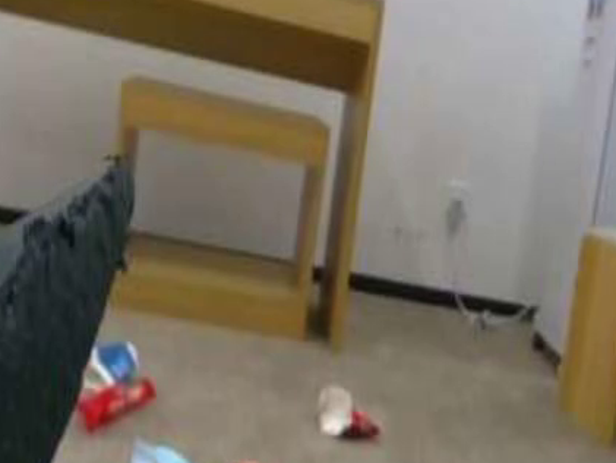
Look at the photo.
- If I'm looking through this camera, how far away is pixel x=271, y=82?
- roughly 2.57 m
- please estimate depth for pixel x=558, y=156
- roughly 2.66 m
- What's the distance from my viewpoint to pixel x=335, y=367?
- roughly 1.90 m
- Which is the closer of the two, pixel x=436, y=220 or pixel x=261, y=123?
- pixel x=261, y=123
- What depth would a depth sensor at the camera report for pixel x=435, y=305?
- roughly 2.68 m
- depth from camera for pixel x=376, y=246
- roughly 2.63 m
